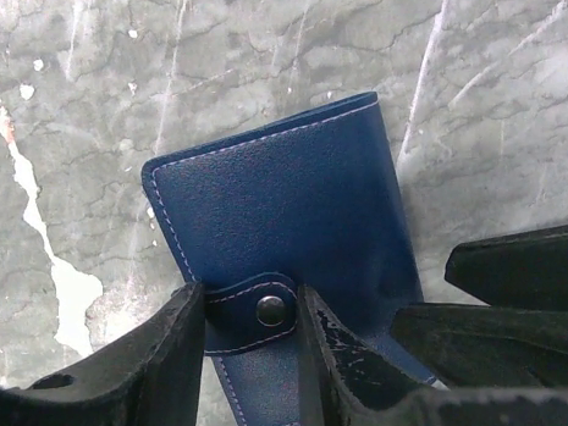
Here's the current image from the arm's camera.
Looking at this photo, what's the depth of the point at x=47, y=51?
139 millimeters
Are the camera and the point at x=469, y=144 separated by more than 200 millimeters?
no
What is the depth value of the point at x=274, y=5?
144 millimeters
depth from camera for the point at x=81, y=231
153 millimeters
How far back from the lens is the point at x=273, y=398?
161 millimeters
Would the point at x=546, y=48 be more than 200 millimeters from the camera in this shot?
no
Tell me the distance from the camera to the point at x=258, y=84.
149 millimeters
